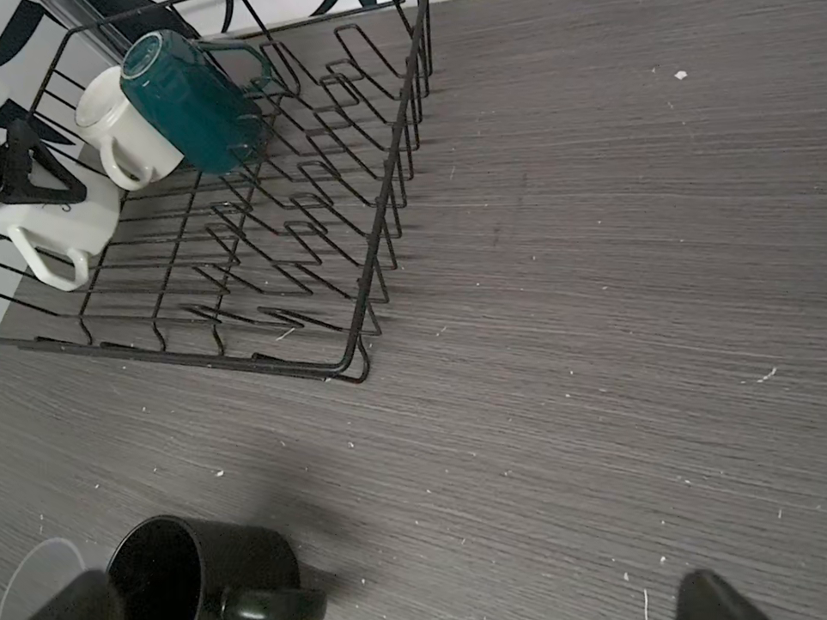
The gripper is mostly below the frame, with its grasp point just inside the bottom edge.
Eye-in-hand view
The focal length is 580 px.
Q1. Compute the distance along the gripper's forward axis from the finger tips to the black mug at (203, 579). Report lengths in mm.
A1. about 152 mm

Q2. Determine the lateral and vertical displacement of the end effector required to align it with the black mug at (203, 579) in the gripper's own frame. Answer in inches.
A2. left by 4.6 in; down by 7.8 in

